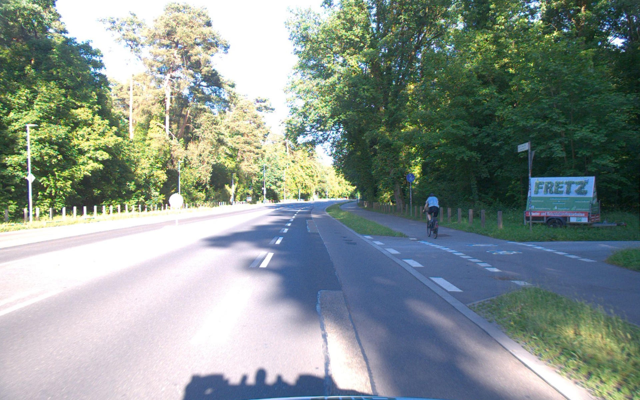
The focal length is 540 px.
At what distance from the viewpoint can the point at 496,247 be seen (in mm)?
16121

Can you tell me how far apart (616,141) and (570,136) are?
221 cm

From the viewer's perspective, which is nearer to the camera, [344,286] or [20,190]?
[344,286]

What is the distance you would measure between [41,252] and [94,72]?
33623 mm

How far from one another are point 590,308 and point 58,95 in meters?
35.3

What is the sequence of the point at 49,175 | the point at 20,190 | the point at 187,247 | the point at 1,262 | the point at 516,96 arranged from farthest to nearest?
1. the point at 49,175
2. the point at 20,190
3. the point at 516,96
4. the point at 187,247
5. the point at 1,262

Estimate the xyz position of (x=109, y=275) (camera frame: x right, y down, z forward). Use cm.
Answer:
(-420, 146, 1047)

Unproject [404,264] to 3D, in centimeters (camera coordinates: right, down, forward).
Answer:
(183, 148, 1236)

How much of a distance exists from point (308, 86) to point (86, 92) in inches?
658

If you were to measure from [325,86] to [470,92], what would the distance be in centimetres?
1604

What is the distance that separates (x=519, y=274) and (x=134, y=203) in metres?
42.3

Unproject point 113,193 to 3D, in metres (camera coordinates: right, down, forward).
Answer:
(-17.79, -0.23, 45.24)

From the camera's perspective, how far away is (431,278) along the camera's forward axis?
10.3 meters

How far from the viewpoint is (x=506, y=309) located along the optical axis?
745 cm

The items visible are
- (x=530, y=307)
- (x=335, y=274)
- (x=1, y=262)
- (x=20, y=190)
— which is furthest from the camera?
(x=20, y=190)

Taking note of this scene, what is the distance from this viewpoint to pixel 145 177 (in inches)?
1955

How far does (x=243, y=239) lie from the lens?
19589 millimetres

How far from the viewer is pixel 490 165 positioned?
3009cm

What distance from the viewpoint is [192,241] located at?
61.1ft

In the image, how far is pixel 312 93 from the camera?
47.9 meters

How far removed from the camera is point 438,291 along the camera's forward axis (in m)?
8.89

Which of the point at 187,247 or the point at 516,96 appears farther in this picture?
the point at 516,96

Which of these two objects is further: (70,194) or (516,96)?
(70,194)
